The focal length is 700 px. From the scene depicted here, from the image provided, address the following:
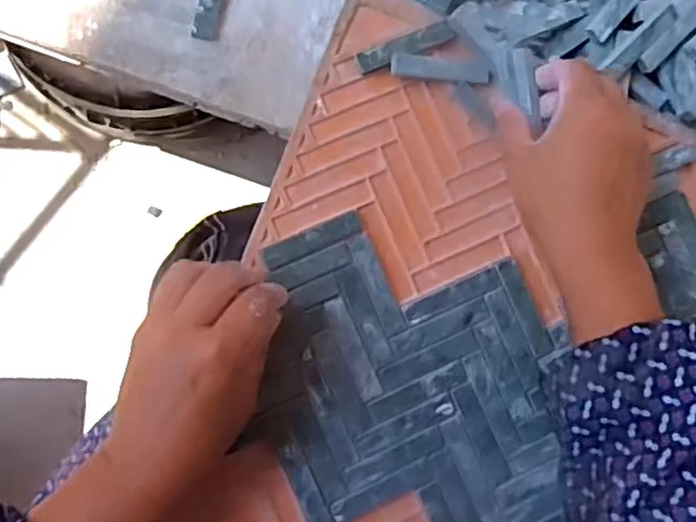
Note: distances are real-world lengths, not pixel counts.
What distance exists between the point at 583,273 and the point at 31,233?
69.1 centimetres

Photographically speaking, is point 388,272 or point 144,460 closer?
point 144,460

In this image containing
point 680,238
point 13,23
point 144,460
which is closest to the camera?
point 144,460

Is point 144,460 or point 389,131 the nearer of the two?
point 144,460

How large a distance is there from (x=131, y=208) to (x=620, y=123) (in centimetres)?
63.7

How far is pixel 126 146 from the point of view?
0.864 m

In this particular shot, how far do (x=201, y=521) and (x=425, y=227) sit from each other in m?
0.220

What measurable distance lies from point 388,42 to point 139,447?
27.5 centimetres

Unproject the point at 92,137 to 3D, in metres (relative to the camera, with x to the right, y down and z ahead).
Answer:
(-0.320, -0.155, 0.852)

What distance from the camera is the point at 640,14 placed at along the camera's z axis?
0.445 m

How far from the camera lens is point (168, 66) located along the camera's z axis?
417mm

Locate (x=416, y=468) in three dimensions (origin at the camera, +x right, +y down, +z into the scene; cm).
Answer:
(4.0, 12.3, 42.7)

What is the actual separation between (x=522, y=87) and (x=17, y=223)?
64.9 cm

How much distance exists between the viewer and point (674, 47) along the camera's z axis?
449 mm

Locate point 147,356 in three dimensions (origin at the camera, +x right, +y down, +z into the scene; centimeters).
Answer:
(-10.0, 4.7, 34.6)

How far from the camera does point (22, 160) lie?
0.833 meters

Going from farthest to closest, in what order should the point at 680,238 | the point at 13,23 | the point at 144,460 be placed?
1. the point at 680,238
2. the point at 13,23
3. the point at 144,460

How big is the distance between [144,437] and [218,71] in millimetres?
221

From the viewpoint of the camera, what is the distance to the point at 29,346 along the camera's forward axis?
815 mm

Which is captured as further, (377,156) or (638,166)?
(377,156)

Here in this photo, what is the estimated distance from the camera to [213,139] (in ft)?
2.895

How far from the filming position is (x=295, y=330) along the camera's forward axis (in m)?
0.417

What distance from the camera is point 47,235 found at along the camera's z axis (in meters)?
0.835
